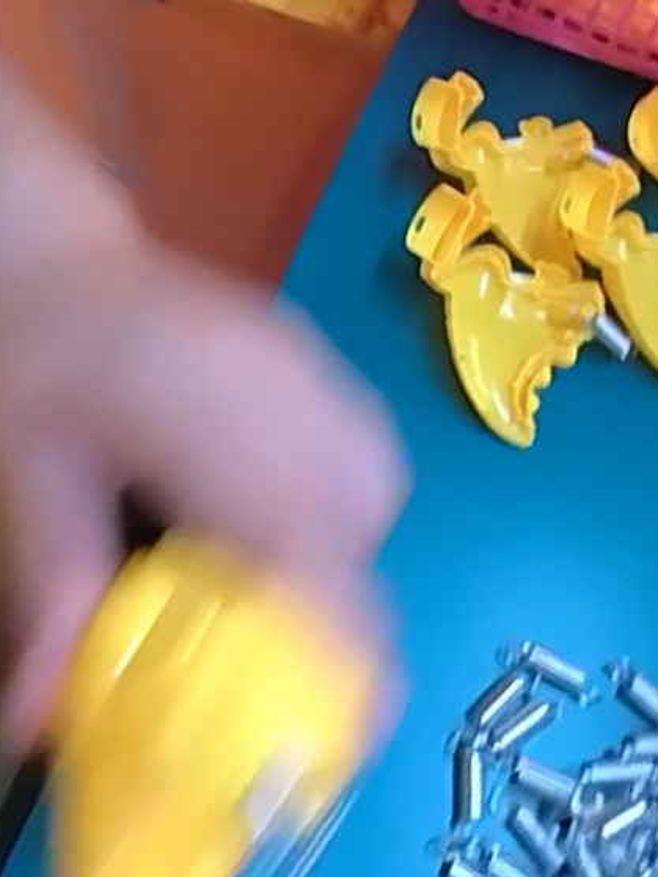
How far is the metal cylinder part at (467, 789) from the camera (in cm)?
26.5
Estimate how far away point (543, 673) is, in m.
0.275
